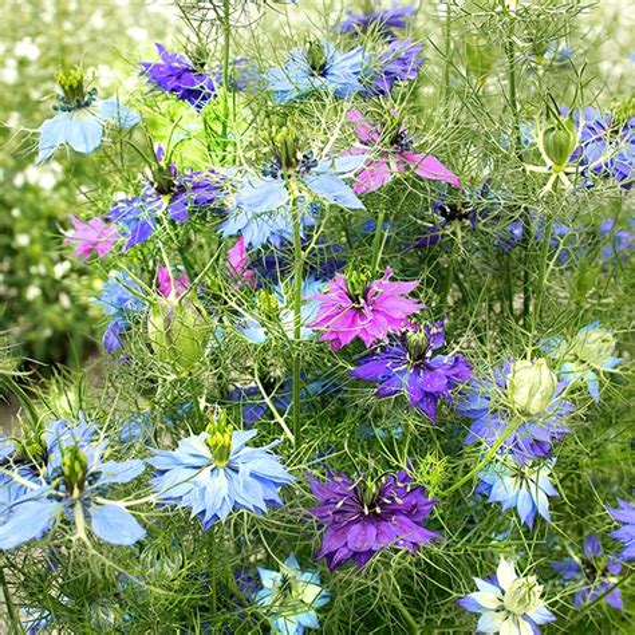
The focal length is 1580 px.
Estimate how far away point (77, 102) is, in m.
0.592
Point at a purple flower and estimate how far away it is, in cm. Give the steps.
Location: (370, 516)
Opposite edges: (318, 520), (429, 512)
Apparent size = √((429 − 318)² + (520 − 512)²) = 111 px
Physical size ≈ 3.7 cm
Depth = focal length × physical size ÷ apparent size = 1580 × 3.7 ÷ 111 = 52.7 cm
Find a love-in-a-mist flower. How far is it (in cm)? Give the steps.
Location: (219, 473)
Opposite edges: (156, 472), (292, 477)
Apparent size = √((292 − 156)² + (477 − 472)²) = 136 px
Physical size ≈ 4.3 cm
Depth = focal length × physical size ÷ apparent size = 1580 × 4.3 ÷ 136 = 50.0 cm
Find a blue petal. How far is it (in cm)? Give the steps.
Location: (332, 190)
Opposite edges: (303, 177), (363, 206)
Apparent size = √((363 − 303)² + (206 − 177)²) = 67 px
Physical size ≈ 2.2 cm
Depth = focal length × physical size ÷ apparent size = 1580 × 2.2 ÷ 67 = 51.9 cm
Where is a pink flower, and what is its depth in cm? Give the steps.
Location: (365, 310)
Opposite edges: (310, 324), (422, 304)
Apparent size = √((422 − 310)² + (324 − 304)²) = 114 px
Physical size ≈ 3.9 cm
Depth = focal length × physical size ÷ apparent size = 1580 × 3.9 ÷ 114 = 54.1 cm
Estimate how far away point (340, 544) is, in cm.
51.9
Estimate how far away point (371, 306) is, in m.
0.542
